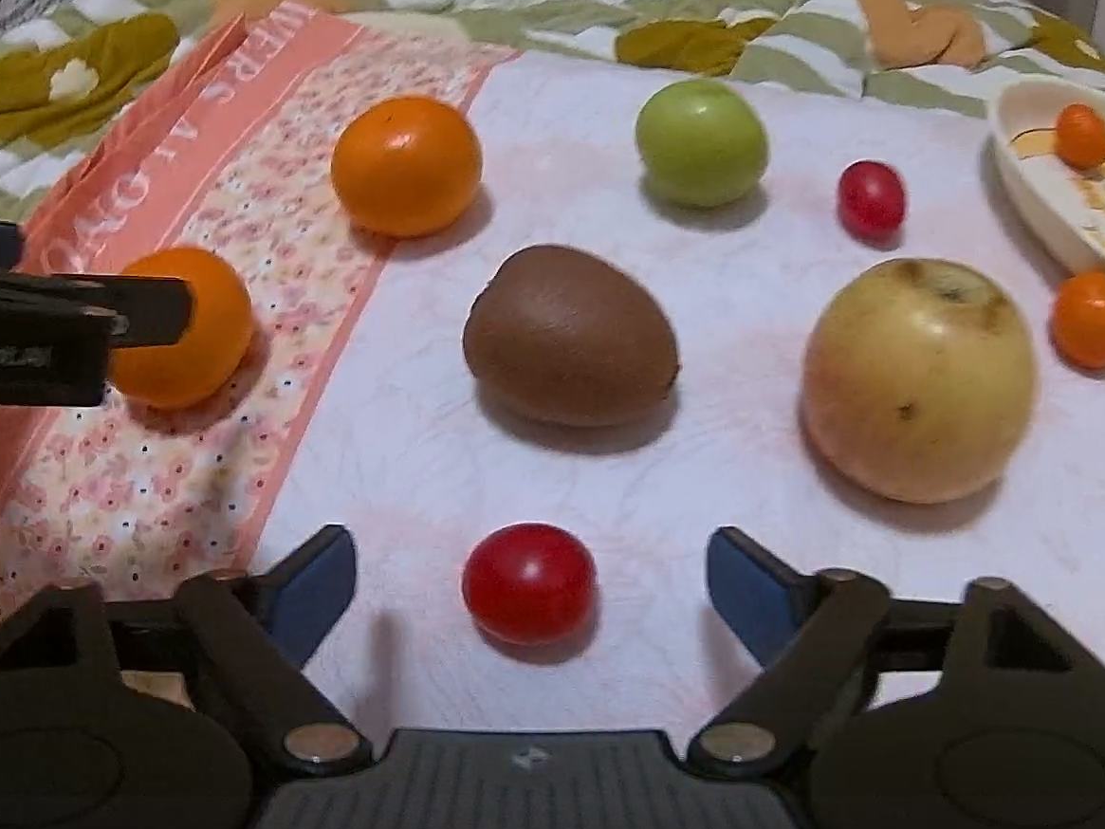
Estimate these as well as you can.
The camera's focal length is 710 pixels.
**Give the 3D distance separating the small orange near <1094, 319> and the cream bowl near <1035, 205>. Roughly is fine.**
6 cm.

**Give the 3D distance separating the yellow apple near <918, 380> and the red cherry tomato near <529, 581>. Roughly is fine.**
11 cm.

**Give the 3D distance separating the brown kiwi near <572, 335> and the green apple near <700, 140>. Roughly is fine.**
11 cm.

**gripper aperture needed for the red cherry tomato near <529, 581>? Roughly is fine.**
3 cm.

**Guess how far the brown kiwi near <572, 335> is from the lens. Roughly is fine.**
19 cm.

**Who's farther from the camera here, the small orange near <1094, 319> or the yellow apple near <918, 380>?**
The small orange.

